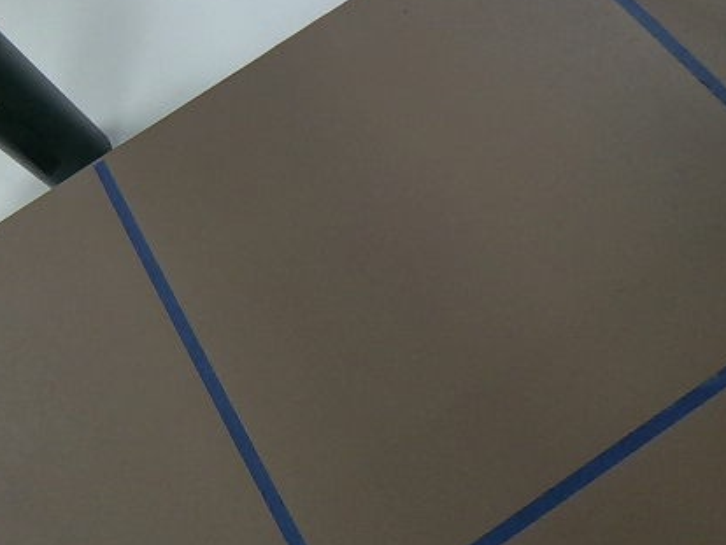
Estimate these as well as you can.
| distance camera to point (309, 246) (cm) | 58.0 |
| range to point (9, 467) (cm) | 57.1 |
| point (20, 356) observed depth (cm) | 60.0 |
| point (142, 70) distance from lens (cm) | 80.6 |
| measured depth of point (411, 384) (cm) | 52.7 |
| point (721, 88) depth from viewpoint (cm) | 55.1 |
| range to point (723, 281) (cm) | 50.4 |
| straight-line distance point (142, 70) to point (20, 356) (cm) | 33.2 |
